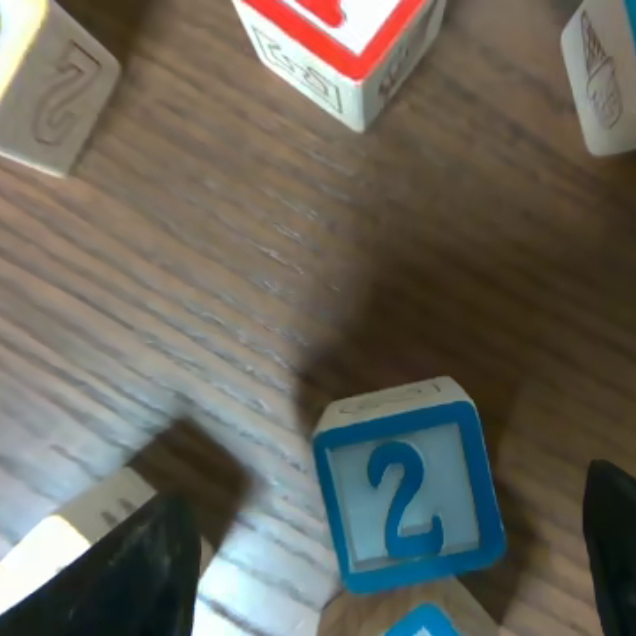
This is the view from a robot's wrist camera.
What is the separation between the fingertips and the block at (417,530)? Around 1.0 centimetres to the block at (417,530).
